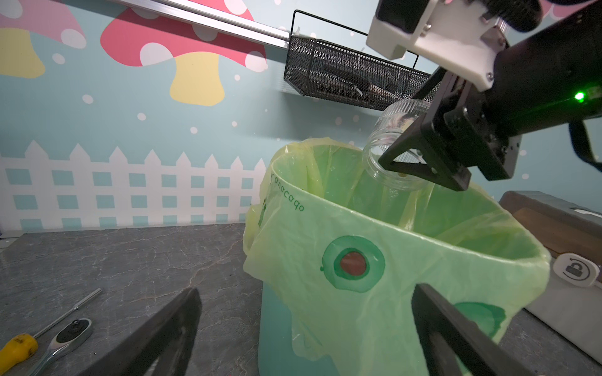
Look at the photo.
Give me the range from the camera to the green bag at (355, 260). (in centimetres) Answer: roughly 14 cm
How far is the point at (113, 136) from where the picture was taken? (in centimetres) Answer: roughly 42 cm
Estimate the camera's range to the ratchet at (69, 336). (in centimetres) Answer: roughly 25 cm
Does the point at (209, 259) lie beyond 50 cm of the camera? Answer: no
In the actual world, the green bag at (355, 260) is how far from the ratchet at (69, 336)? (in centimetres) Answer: roughly 36 cm
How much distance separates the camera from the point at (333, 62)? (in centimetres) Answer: roughly 36 cm
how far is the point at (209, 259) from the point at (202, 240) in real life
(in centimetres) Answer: roughly 6 cm
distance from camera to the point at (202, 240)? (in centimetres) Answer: roughly 46 cm
